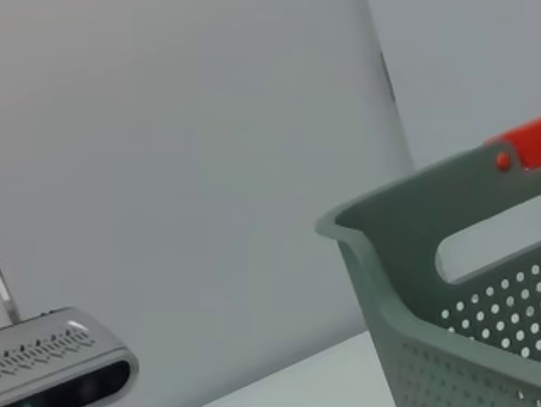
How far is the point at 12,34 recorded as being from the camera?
823 mm

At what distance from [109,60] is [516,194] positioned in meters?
0.408

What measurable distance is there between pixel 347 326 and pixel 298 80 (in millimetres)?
226

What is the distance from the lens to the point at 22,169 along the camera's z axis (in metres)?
0.836

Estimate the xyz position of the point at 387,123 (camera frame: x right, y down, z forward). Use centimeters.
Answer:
(10.5, -7.2, 93.0)

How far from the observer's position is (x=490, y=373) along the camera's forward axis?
1.183ft

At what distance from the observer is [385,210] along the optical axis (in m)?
0.523

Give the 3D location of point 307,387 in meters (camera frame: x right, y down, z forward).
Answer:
(0.030, 0.152, 0.840)

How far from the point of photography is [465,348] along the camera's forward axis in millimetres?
377

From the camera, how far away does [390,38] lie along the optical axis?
2.932 ft

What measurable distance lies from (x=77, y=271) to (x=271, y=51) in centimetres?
24.6

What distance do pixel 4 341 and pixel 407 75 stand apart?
52.2cm

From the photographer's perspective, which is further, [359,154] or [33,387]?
[359,154]

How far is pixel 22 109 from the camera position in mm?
831

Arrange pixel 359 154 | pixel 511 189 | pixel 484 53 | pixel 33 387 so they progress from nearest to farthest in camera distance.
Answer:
pixel 33 387
pixel 511 189
pixel 484 53
pixel 359 154

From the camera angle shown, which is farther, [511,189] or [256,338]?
[256,338]

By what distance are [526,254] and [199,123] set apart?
0.387m

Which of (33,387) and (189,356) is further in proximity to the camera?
(189,356)

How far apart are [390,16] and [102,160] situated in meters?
0.269

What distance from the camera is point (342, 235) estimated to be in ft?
1.493

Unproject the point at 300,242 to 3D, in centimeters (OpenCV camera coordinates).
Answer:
(2.6, 3.5, 91.6)

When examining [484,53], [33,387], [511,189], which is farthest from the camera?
[484,53]

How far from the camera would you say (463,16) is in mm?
791
